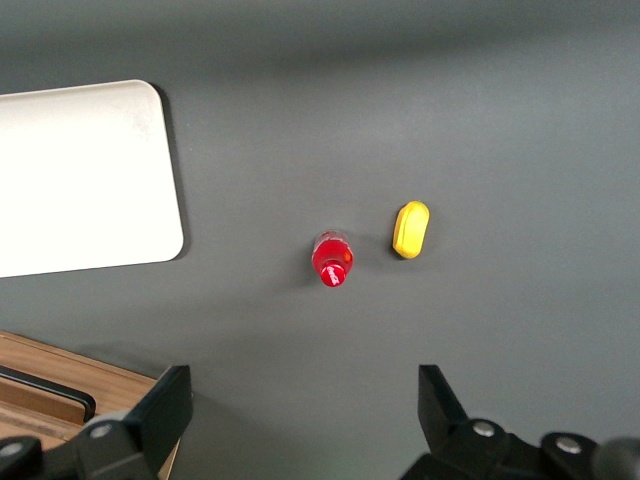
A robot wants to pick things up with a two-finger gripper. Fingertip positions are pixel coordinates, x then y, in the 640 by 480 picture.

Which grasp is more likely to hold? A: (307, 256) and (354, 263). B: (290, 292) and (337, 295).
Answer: A

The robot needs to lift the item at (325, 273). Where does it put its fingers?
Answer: [[300, 272], [360, 254]]

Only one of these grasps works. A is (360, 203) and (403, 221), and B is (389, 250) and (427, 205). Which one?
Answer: B

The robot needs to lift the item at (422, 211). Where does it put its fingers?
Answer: [[388, 223], [426, 233]]

